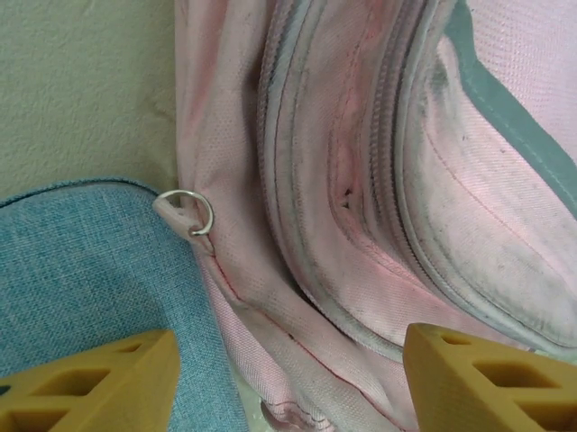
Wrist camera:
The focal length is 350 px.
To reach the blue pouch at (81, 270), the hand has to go left.
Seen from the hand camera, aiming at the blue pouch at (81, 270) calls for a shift up.
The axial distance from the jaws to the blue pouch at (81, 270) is 0.3 inches.
